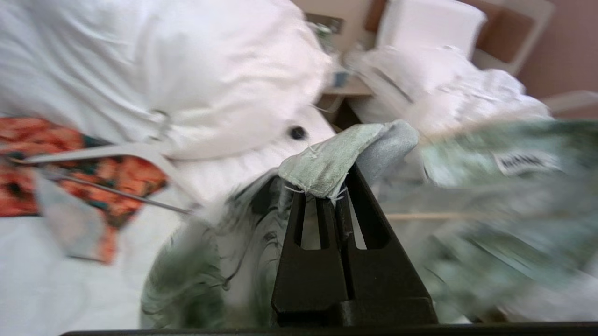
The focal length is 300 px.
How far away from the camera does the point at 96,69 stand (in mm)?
717

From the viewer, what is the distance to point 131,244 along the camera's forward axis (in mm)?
643

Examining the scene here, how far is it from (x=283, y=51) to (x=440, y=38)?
135.0 cm

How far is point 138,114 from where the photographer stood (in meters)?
0.749

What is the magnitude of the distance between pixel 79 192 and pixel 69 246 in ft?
0.424

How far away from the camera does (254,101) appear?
33.09 inches

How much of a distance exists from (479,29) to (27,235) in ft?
8.067

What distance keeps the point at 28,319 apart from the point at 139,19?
652 millimetres

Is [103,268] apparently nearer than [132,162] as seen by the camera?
Yes

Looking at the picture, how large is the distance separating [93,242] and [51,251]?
7.5 cm

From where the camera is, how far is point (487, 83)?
59.35 inches

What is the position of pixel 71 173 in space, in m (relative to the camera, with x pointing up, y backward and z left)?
(-0.005, -0.702, 0.527)

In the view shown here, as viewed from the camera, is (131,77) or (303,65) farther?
(303,65)

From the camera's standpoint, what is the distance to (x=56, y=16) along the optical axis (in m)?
0.675

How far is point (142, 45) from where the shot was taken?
28.36 inches

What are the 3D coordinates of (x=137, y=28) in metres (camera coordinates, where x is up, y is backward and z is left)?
(0.341, -0.713, 0.379)

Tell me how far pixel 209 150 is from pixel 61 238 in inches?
14.92

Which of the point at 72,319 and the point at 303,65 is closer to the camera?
the point at 72,319

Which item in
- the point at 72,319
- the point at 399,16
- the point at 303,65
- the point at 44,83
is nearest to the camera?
the point at 72,319

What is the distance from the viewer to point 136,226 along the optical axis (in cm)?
67.3

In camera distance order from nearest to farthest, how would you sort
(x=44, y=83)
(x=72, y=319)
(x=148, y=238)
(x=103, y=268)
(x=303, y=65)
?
(x=72, y=319) < (x=103, y=268) < (x=148, y=238) < (x=44, y=83) < (x=303, y=65)

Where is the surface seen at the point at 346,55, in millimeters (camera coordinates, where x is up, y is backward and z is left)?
(671, -1738, -281)

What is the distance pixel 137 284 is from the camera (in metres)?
0.587
